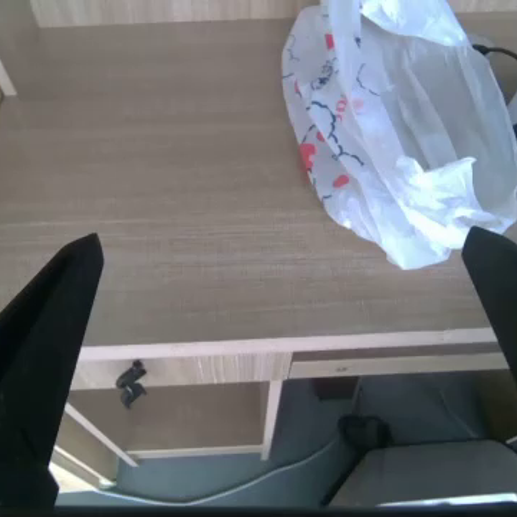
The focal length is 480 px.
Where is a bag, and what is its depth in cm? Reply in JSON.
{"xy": [448, 177], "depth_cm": 32.9}
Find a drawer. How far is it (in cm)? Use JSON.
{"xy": [241, 366], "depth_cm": 47.1}
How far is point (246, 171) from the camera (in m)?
0.484
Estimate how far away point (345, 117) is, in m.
0.393
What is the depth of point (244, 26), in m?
0.628
